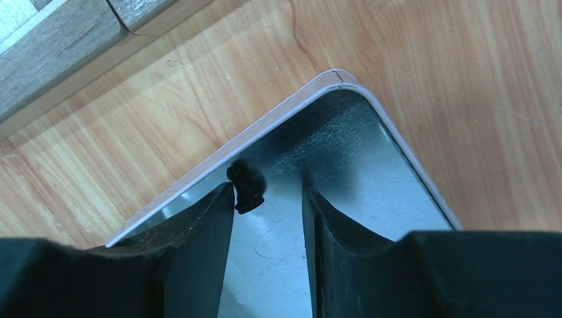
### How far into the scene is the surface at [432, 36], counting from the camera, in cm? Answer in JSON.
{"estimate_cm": 12.2}

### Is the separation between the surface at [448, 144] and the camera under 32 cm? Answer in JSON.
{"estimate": true}

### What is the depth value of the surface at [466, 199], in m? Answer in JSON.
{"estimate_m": 0.145}

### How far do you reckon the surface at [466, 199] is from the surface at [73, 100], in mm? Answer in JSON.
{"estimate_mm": 216}

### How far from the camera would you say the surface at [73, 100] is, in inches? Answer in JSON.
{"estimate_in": 6.1}

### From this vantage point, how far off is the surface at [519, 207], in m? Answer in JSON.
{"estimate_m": 0.143}

